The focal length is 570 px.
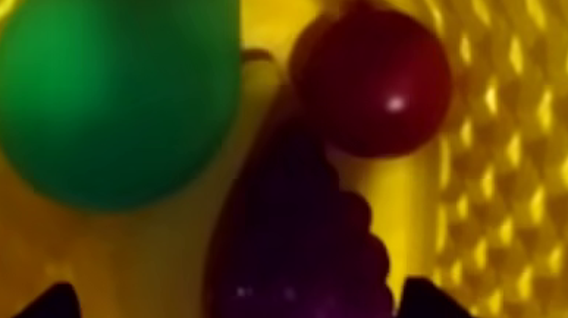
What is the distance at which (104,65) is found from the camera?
0.11 metres

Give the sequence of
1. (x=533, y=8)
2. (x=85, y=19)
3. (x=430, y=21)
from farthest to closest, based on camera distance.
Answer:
1. (x=430, y=21)
2. (x=533, y=8)
3. (x=85, y=19)

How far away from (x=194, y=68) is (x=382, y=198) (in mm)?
110

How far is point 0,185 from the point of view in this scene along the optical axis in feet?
0.43

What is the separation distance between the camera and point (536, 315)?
0.540 ft

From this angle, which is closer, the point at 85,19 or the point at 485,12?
the point at 85,19

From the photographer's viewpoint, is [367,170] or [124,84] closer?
[124,84]

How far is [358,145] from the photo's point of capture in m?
0.17

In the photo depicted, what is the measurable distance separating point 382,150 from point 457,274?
6.6 centimetres

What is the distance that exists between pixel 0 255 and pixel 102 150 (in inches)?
1.83

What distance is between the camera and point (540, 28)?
0.14 m

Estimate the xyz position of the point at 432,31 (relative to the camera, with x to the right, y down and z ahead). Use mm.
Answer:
(47, -41, 175)

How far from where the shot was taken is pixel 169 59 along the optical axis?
0.12 meters

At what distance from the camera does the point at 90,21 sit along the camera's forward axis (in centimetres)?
11.0

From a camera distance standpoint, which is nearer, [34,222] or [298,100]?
[34,222]

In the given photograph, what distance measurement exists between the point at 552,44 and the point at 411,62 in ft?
0.13

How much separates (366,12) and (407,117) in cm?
3.3

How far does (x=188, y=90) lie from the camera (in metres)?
0.12

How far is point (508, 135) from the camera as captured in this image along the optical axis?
165 millimetres

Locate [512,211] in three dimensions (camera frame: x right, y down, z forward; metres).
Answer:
(0.072, 0.016, 0.169)

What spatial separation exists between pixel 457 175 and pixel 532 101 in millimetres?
48

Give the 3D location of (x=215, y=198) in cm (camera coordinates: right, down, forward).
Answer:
(-2.2, 1.3, 18.2)

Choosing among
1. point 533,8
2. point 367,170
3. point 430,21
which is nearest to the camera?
point 533,8
